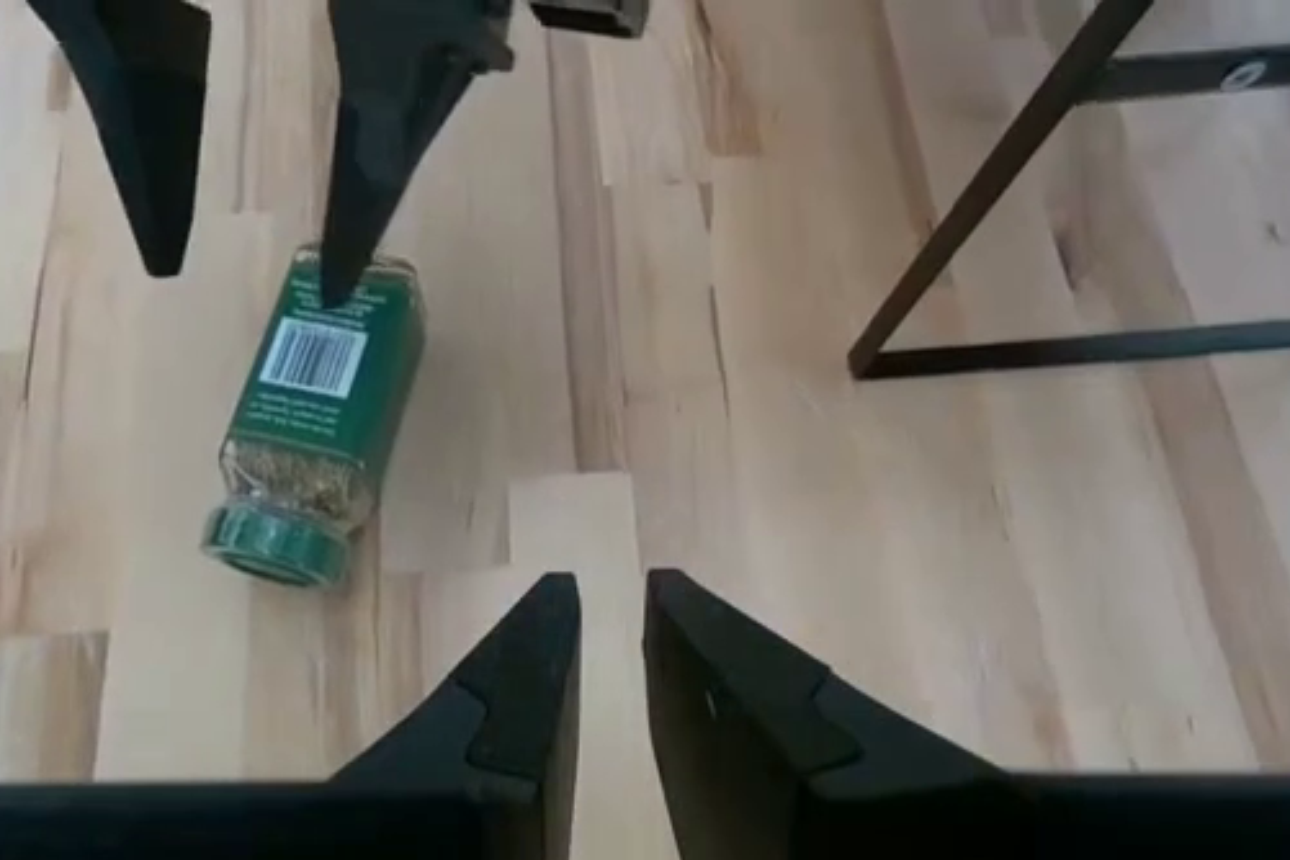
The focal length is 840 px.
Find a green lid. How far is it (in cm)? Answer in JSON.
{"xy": [274, 542], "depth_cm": 25.0}
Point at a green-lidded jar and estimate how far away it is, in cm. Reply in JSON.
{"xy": [330, 374], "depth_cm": 26.0}
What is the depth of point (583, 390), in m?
0.307
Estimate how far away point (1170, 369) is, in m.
0.309
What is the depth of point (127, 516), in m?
0.291
